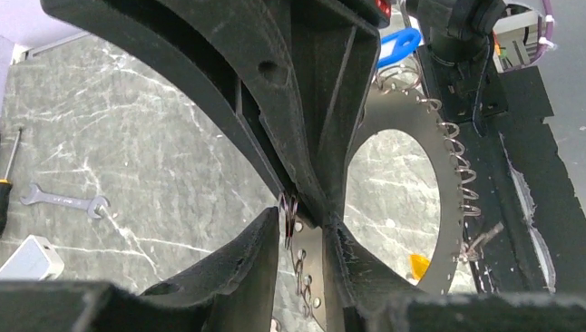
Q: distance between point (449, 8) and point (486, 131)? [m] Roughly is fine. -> 0.15
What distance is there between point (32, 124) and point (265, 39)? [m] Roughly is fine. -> 0.73
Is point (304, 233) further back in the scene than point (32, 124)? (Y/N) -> N
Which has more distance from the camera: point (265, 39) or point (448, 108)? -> point (448, 108)
